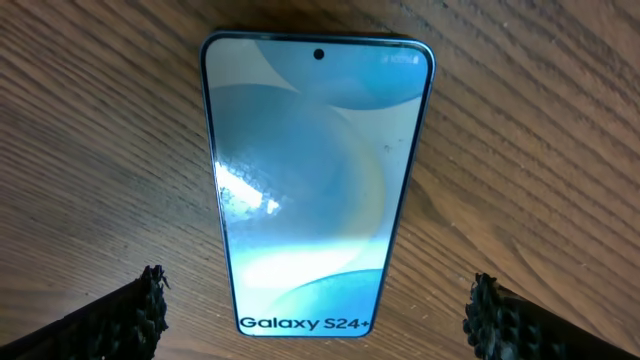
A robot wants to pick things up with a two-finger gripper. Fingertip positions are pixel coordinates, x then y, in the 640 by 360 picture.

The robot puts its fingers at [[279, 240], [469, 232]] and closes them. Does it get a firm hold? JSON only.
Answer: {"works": false, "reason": "finger_hits_object"}

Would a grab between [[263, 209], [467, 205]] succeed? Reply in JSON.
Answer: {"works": false, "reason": "finger_hits_object"}

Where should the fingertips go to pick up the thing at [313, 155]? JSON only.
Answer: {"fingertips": [[208, 220], [409, 223]]}

